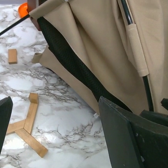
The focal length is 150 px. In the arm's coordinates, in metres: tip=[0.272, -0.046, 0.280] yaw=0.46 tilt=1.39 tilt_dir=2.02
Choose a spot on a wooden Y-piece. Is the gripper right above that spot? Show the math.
Wooden Y-piece: at (27, 123)
Spot straight below the gripper: (52, 142)
Error right in the picture ~ -0.063 m
Error up in the picture ~ 0.041 m
Picture right, in the arm's axes = (cos(yaw), sin(yaw)) = (cos(0.46), sin(0.46)) = (0.896, 0.444)
Picture up, in the arm's axes = (-sin(yaw), cos(yaw)) = (-0.444, 0.896)
Move = error right * picture right + error up * picture up = -0.063 * (0.896, 0.444) + 0.041 * (-0.444, 0.896) = (-0.075, 0.009) m
Target = tip + move = (0.272, -0.046) + (-0.075, 0.009) = (0.197, -0.037) m
Distance to move = sqrt((-0.075)**2 + 0.009**2) = 0.076 m
Lined up (within 0.02 m)? 0.076 >= 0.02, so no
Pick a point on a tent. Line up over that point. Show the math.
Tent: at (103, 33)
Spot straight below the gripper: (52, 142)
Error right in the picture ~ 0.082 m
Error up in the picture ~ 0.146 m
Picture right, in the arm's axes = (cos(yaw), sin(yaw)) = (cos(0.46), sin(0.46)) = (0.896, 0.444)
Picture up, in the arm's axes = (-sin(yaw), cos(yaw)) = (-0.444, 0.896)
Move = error right * picture right + error up * picture up = 0.082 * (0.896, 0.444) + 0.146 * (-0.444, 0.896) = (0.009, 0.167) m
Target = tip + move = (0.272, -0.046) + (0.009, 0.167) = (0.281, 0.121) m
Distance to move = sqrt(0.009**2 + 0.167**2) = 0.167 m
Lined up before moving (within 0.02 m)? 0.167 >= 0.02, so no
